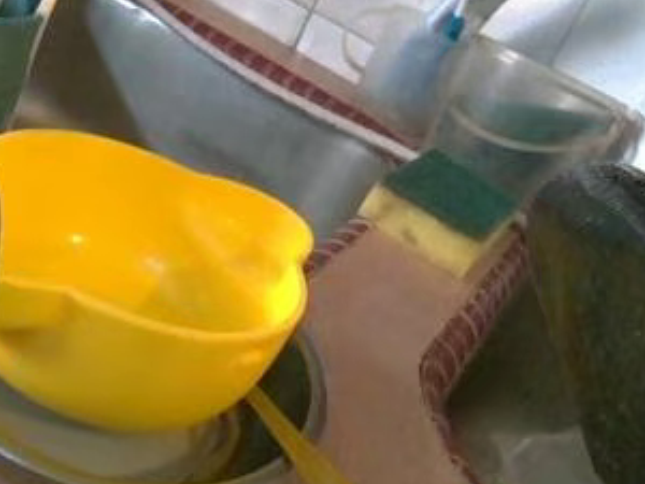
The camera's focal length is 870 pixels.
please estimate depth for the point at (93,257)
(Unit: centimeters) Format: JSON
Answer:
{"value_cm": 29.2}
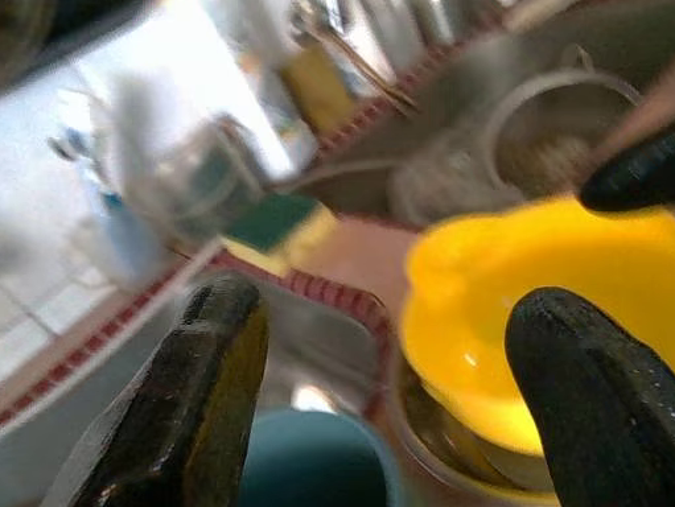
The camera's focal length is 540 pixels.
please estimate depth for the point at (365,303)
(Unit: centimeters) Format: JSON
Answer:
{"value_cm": 35.8}
